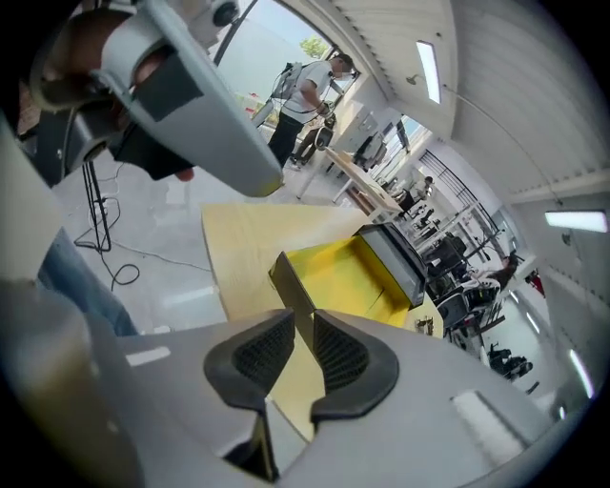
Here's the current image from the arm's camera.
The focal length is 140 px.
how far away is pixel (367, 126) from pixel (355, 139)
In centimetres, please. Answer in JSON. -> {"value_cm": 119.9}
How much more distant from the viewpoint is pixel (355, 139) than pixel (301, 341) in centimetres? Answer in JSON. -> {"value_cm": 760.3}
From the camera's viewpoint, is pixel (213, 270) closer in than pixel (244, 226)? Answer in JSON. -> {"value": true}
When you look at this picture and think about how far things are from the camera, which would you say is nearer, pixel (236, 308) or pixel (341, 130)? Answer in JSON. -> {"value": "pixel (236, 308)"}
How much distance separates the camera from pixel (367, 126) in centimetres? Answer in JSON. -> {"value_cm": 755.0}
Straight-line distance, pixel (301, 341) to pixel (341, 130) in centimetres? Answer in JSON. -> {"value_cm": 990.2}
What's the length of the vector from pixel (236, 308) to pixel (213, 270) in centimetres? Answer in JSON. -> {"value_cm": 18.8}
